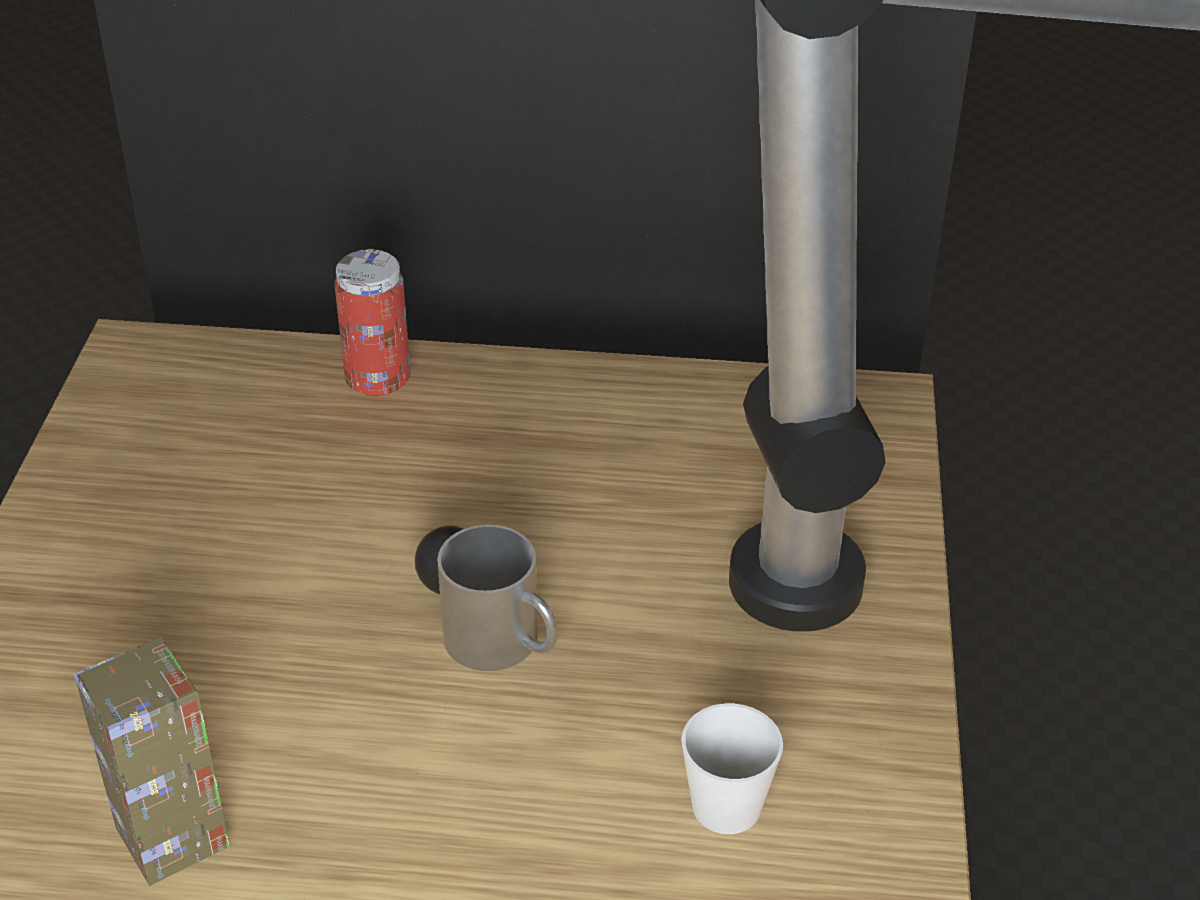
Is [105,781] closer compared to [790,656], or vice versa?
[105,781]

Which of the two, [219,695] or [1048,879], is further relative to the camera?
[1048,879]

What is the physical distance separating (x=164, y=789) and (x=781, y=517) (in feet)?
1.94

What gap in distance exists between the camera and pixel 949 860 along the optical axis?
4.821 ft

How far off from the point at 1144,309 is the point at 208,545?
77.94 inches

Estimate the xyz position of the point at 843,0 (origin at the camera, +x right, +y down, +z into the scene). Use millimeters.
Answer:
(171, -316, 1249)

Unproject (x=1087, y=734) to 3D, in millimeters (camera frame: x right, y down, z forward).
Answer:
(661, 386, 2406)

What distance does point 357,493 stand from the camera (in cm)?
180.7

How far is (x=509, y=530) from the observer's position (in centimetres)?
162.0

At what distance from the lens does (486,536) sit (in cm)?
163.1

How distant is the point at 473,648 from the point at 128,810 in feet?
1.16

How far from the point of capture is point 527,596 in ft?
5.17

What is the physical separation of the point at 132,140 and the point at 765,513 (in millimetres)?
939

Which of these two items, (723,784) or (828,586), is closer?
(723,784)

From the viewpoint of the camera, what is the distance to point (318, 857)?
1466mm

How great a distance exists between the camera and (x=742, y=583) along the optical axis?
166.7cm

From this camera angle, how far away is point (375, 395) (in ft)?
6.30
